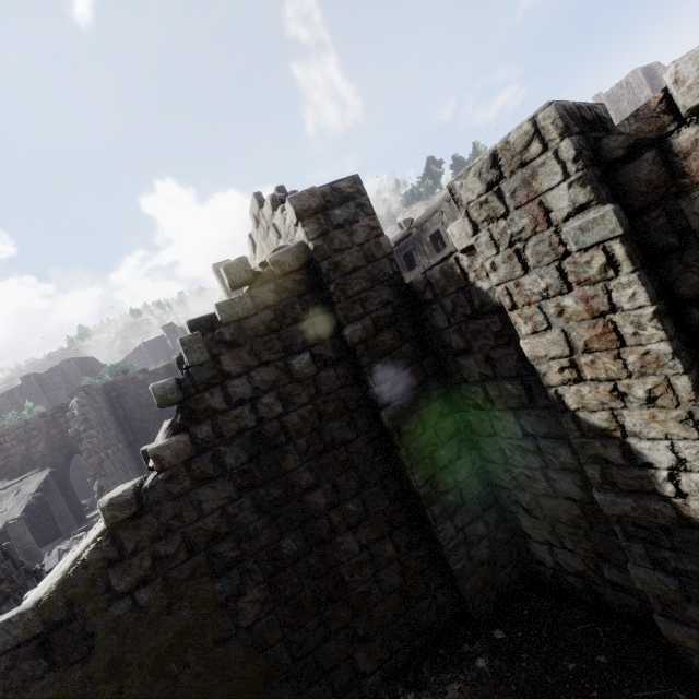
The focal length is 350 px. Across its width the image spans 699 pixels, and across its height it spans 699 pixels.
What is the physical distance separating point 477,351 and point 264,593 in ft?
15.4

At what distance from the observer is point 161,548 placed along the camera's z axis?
187 inches

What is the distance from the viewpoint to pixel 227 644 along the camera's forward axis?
15.7 feet

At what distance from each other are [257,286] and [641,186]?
4.72 m

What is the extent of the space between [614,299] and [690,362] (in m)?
0.84

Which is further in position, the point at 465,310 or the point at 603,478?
the point at 465,310

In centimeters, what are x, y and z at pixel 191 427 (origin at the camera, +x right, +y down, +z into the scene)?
(-227, 112, 503)

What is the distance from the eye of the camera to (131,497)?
15.4 feet

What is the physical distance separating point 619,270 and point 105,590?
690 cm

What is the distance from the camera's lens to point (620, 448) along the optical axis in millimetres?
3729

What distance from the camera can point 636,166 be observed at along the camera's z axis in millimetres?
3105

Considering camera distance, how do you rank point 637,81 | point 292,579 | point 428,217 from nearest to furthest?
point 292,579 < point 428,217 < point 637,81

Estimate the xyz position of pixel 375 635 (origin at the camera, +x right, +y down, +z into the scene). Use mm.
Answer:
(401, 4459, 5457)

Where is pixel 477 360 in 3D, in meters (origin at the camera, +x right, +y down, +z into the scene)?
(1.92, 0.17, 5.23)

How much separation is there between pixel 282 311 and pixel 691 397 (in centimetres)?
489

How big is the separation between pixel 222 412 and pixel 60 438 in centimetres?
2206

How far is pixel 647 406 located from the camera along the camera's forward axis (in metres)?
3.39

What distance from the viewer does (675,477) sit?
344 centimetres

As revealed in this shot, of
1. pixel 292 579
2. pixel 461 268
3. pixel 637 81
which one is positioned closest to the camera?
pixel 461 268

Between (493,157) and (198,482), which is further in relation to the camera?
(198,482)

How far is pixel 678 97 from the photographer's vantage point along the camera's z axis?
8.98ft

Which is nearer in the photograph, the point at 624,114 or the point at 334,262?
the point at 334,262

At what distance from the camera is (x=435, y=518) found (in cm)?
566
